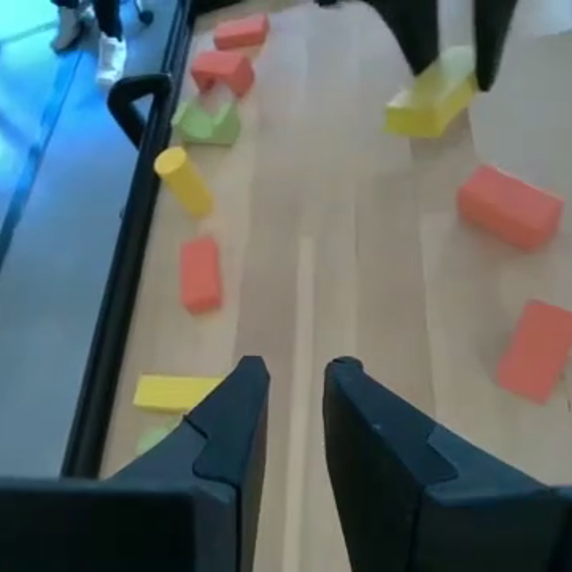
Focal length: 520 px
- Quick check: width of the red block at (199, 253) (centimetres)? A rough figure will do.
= 3
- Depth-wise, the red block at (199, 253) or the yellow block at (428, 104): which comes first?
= yellow block
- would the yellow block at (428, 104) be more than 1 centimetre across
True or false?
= true
